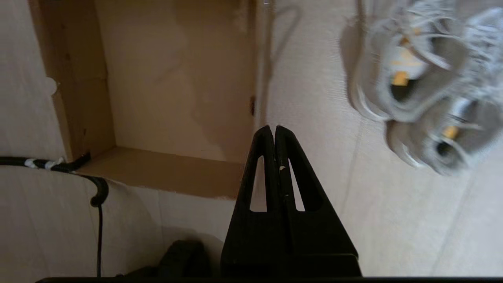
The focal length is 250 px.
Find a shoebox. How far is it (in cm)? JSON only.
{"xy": [152, 61], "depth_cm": 47.3}
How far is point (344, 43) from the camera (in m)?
0.415
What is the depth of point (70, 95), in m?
0.432
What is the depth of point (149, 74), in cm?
48.3
